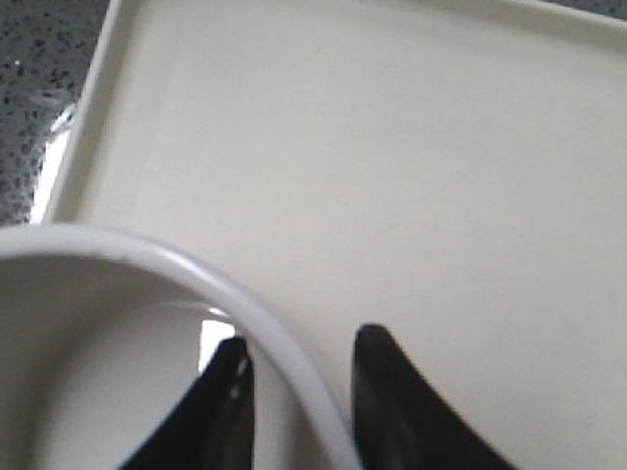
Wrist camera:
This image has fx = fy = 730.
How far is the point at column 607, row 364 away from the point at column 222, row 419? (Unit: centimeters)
distance from the point at column 607, row 364 to the point at column 222, row 419 is roughly 16.4 cm
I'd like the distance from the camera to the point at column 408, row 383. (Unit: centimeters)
Looking through the camera, the point at column 408, row 383 is about 9.6 cm away.
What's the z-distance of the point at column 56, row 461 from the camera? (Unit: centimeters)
The distance from the camera to the point at column 56, row 461 is 18.6 cm.
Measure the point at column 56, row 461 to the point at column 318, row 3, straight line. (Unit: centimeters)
Measured point to point, the point at column 56, row 461 and the point at column 318, row 3 are 15.2 cm apart.
